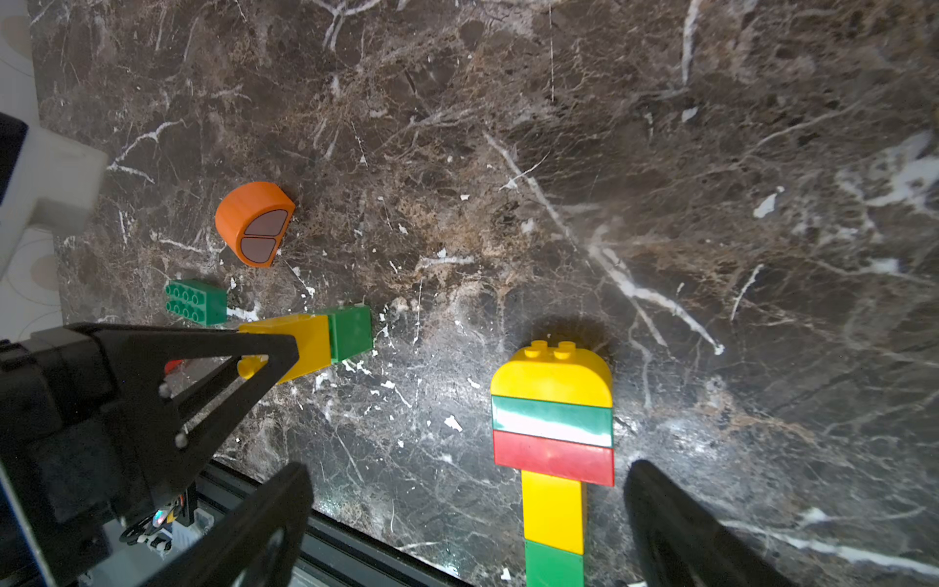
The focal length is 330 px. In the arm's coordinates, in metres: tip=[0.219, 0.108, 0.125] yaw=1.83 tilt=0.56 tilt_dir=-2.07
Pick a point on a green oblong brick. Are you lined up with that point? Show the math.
Green oblong brick: at (569, 422)
Spot straight below the gripper: (538, 381)
Error right in the image ≈ 0.016 m
Error up in the image ≈ -0.018 m
Image right, in the arm's axes = (cos(yaw), sin(yaw)) = (cos(1.83), sin(1.83)) = (-0.256, 0.967)
Image up, in the arm's axes = (-sin(yaw), cos(yaw)) = (-0.967, -0.256)
Move = error right × image right + error up × image up = 0.016 × (-0.256, 0.967) + (-0.018) × (-0.967, -0.256) = (0.013, 0.020) m
Goal = tip + move = (0.219, 0.108) + (0.013, 0.020) = (0.232, 0.128) m
Length of the move = √(0.013² + 0.020²) = 0.024 m
Lined up (within 0.02 m)? 0.024 ≥ 0.02, so no
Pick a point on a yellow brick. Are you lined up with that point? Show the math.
Yellow brick: at (552, 496)
Spot straight below the gripper: (538, 381)
Error right in the image ≈ 0.008 m
Error up in the image ≈ -0.059 m
Image right, in the arm's axes = (cos(yaw), sin(yaw)) = (cos(1.83), sin(1.83)) = (-0.256, 0.967)
Image up, in the arm's axes = (-sin(yaw), cos(yaw)) = (-0.967, -0.256)
Move = error right × image right + error up × image up = 0.008 × (-0.256, 0.967) + (-0.059) × (-0.967, -0.256) = (0.055, 0.023) m
Goal = tip + move = (0.219, 0.108) + (0.055, 0.023) = (0.274, 0.131) m
Length of the move = √(0.055² + 0.023²) = 0.060 m
Lined up (within 0.02 m)? 0.060 ≥ 0.02, so no
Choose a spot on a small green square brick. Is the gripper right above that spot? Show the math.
Small green square brick: at (552, 565)
Spot straight below the gripper: (538, 381)
Error right in the image ≈ 0.010 m
Error up in the image ≈ -0.097 m
Image right, in the arm's axes = (cos(yaw), sin(yaw)) = (cos(1.83), sin(1.83)) = (-0.256, 0.967)
Image up, in the arm's axes = (-sin(yaw), cos(yaw)) = (-0.967, -0.256)
Move = error right × image right + error up × image up = 0.010 × (-0.256, 0.967) + (-0.097) × (-0.967, -0.256) = (0.091, 0.035) m
Goal = tip + move = (0.219, 0.108) + (0.091, 0.035) = (0.310, 0.143) m
Length of the move = √(0.091² + 0.035²) = 0.097 m
Lined up (within 0.02 m)? 0.097 ≥ 0.02, so no
